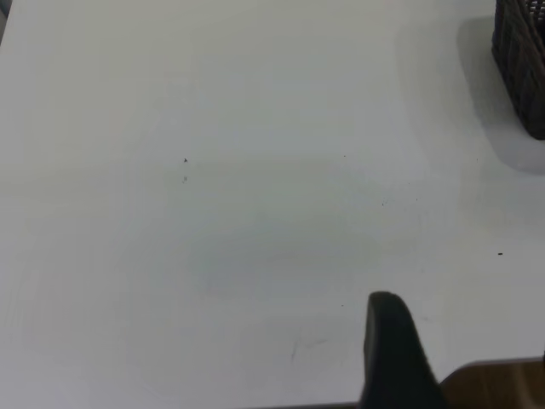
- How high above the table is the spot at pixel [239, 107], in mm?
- Its height is 0 millimeters.
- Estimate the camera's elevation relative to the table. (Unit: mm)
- The camera is at 429 millimeters.
